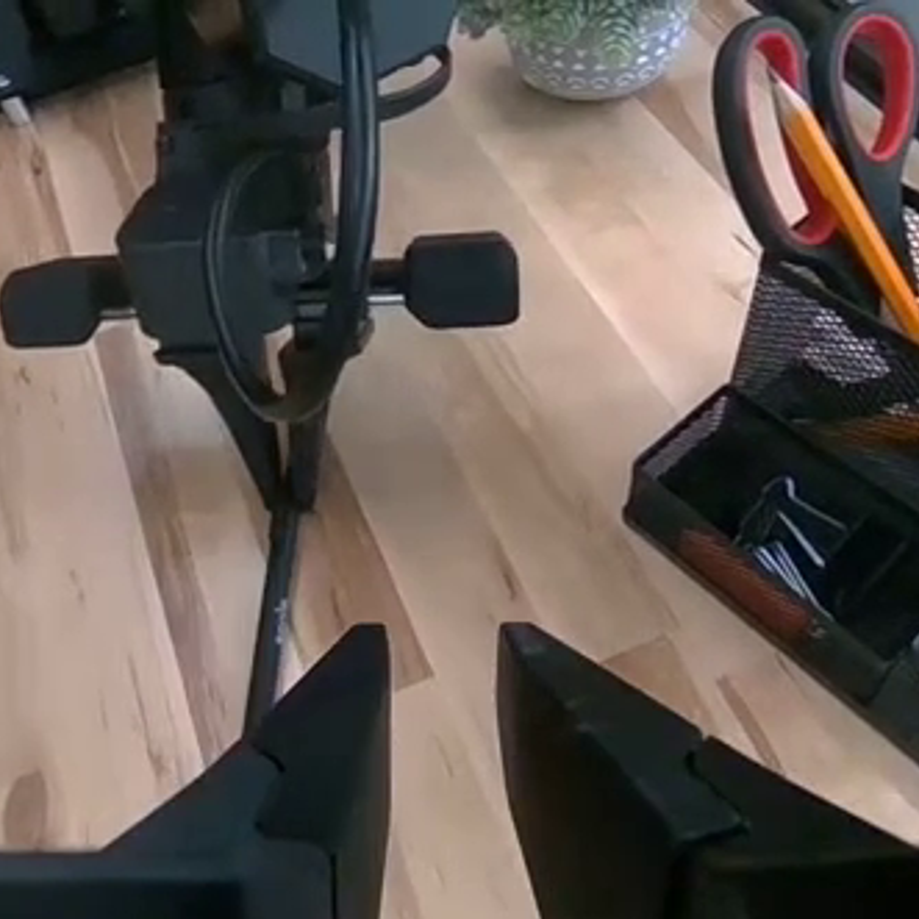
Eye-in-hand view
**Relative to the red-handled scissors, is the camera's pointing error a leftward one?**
Yes.

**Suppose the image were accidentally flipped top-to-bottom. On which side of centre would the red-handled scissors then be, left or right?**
Right.

